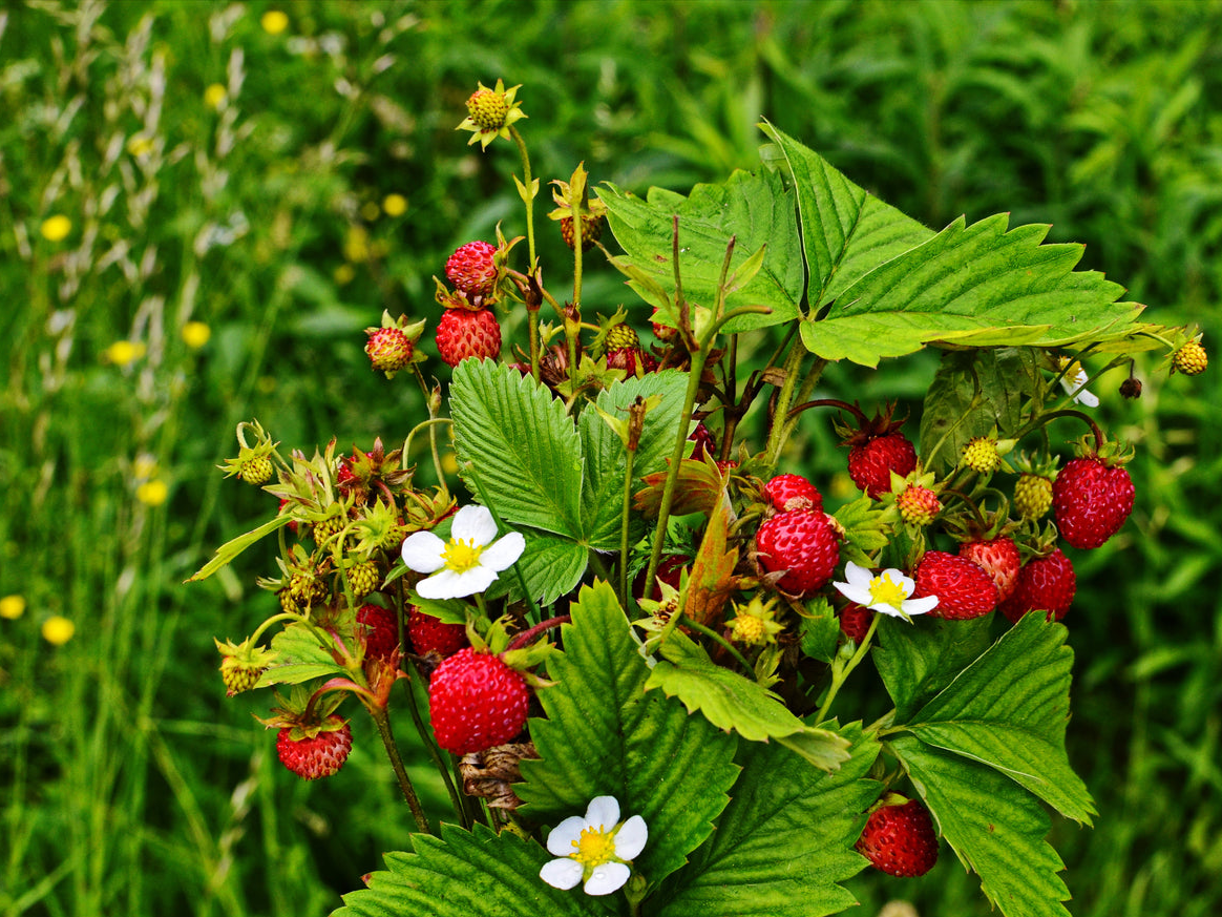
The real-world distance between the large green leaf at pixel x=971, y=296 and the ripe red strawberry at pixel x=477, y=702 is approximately 9 centimeters.
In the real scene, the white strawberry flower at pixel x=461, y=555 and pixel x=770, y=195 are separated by 8 centimeters, point to point.
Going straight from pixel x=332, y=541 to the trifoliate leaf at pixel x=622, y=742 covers 5 centimeters.
